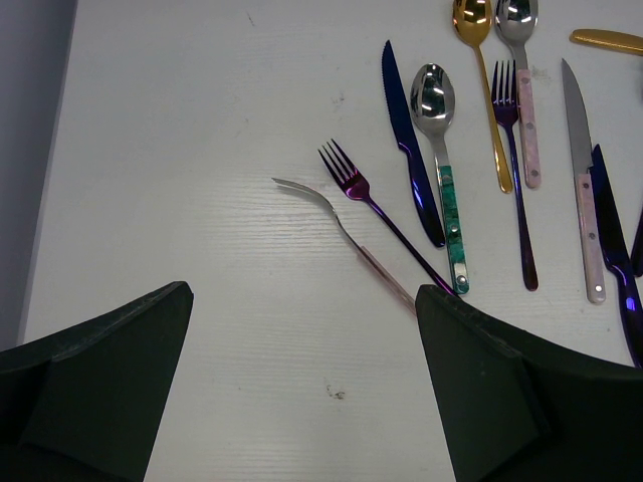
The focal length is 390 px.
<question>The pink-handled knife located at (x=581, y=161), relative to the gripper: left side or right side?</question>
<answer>right</answer>
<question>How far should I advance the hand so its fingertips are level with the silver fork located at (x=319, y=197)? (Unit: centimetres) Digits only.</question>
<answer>18.4</answer>
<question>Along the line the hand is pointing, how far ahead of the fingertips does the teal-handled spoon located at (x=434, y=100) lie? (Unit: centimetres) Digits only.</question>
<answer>24.5</answer>
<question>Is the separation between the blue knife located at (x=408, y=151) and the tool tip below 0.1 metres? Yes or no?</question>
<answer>no</answer>
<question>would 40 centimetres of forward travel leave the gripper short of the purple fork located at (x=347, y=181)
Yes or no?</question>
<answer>no</answer>
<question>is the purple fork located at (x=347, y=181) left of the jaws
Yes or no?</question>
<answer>no</answer>
